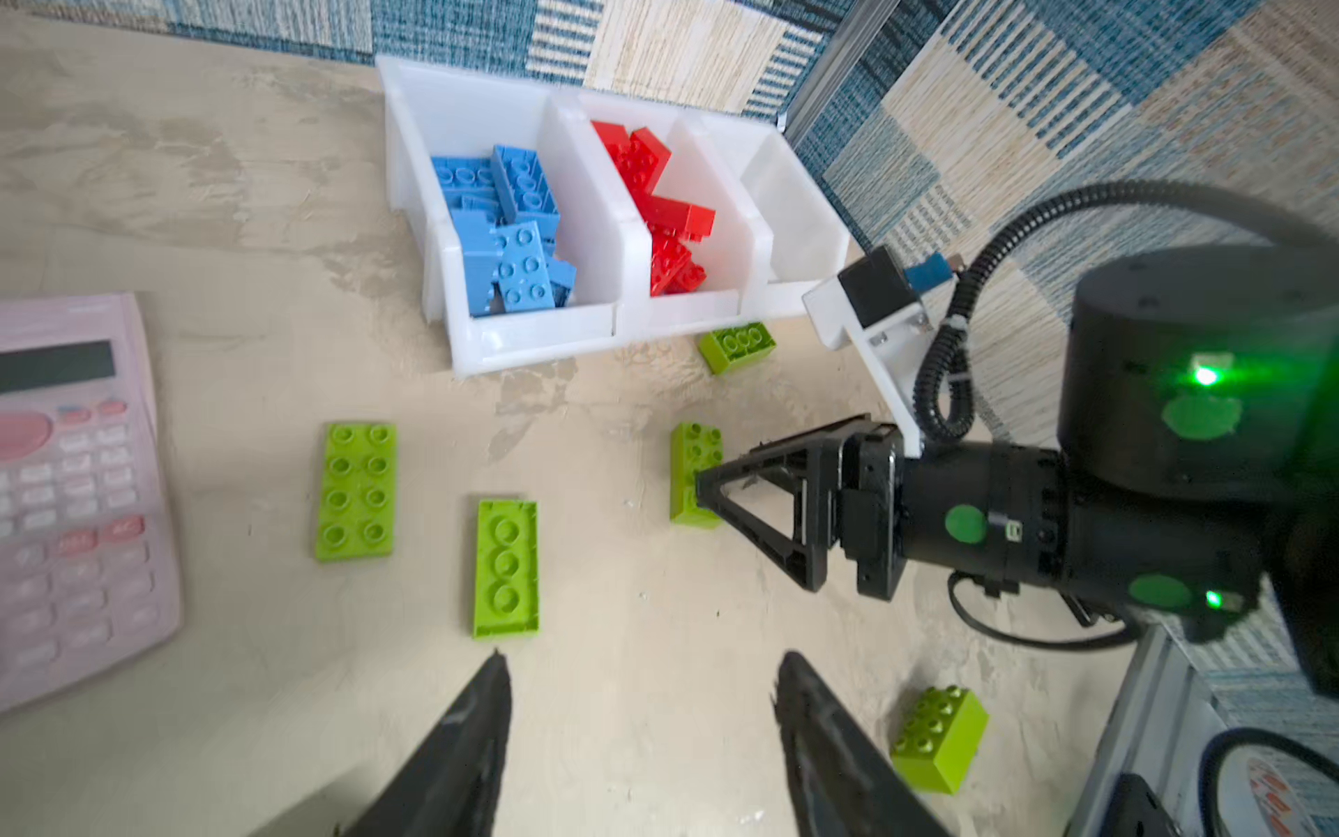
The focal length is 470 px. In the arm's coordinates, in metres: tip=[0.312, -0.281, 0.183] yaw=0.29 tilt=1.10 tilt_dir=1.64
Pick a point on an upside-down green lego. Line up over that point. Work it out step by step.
Upside-down green lego: at (506, 569)
Spot straight below the gripper: (493, 713)
Gap right in the image ≈ -0.005 m (measured in the arm's xy plane; from this camera angle, the point appears right of the landing spot)
Gap up in the image ≈ 0.060 m
Image right, in the arm's axes = (cos(yaw), sin(yaw)) = (cos(0.29), sin(0.29)) = (0.958, 0.286)
Image up, in the arm's axes = (-sin(yaw), cos(yaw)) = (-0.286, 0.958)
Move = gap right × image right + gap up × image up = -0.005 × (0.958, 0.286) + 0.060 × (-0.286, 0.958) = (-0.022, 0.056) m
Goal = tip + move = (0.312, -0.281) + (-0.022, 0.056) = (0.290, -0.225) m
Distance to move = √((-0.022)² + 0.056²) = 0.060 m
Lined up already (within 0.02 m)? 0.060 ≥ 0.02, so no
